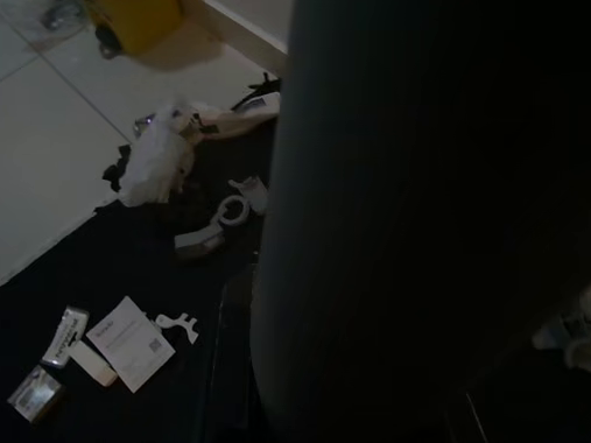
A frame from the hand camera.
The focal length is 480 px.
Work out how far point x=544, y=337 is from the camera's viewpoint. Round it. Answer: 53 centimetres
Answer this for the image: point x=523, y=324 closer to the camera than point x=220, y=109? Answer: yes
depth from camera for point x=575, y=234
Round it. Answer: 4 centimetres
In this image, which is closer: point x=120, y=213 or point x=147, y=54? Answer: point x=120, y=213
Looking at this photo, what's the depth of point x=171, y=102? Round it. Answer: 68 centimetres
